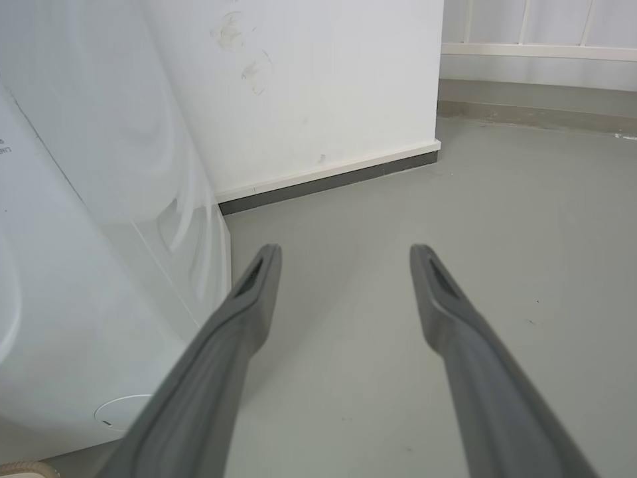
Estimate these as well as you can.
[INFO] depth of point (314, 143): 92.7 centimetres
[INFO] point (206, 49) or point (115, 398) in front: point (115, 398)
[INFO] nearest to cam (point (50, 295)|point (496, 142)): point (50, 295)
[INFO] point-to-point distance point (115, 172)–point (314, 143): 64.4 centimetres
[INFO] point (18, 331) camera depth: 34.1 centimetres
